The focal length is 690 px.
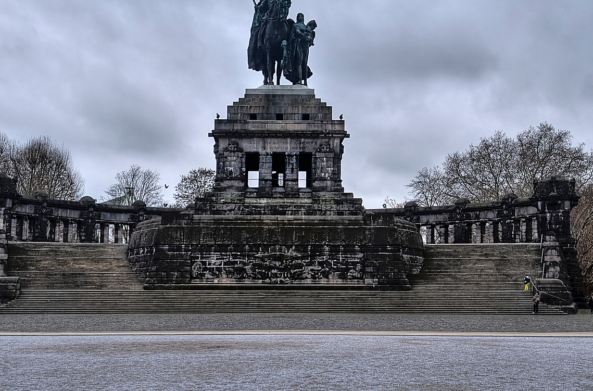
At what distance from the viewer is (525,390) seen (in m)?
10.2

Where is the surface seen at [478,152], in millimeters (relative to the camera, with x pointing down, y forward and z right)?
(-3849, 62106, 16252)

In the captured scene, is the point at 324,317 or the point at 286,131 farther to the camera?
the point at 286,131

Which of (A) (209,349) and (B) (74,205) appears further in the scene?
(B) (74,205)

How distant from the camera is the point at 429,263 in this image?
121ft

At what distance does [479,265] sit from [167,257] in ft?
52.2

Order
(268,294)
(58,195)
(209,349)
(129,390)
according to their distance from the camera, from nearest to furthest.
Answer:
(129,390)
(209,349)
(268,294)
(58,195)

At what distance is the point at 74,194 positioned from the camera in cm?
6049

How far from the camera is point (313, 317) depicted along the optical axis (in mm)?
26112

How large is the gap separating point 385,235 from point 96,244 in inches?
641

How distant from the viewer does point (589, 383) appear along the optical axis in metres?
11.0

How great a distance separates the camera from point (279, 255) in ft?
116

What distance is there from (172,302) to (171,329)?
29.5ft

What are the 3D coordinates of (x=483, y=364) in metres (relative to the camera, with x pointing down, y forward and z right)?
(3.20, 13.11, 3.54)

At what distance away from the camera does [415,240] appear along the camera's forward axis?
1483 inches

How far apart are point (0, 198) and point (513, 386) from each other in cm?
3818

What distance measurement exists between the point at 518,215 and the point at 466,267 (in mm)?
9551

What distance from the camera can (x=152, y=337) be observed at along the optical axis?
18744 mm

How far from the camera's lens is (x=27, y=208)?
43.6 m

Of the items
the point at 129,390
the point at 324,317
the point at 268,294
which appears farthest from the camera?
the point at 268,294

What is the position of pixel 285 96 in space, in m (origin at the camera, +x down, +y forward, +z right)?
(-6.61, 46.34, -0.74)

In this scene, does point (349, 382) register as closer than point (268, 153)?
Yes

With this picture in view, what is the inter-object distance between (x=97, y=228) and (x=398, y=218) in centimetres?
2124
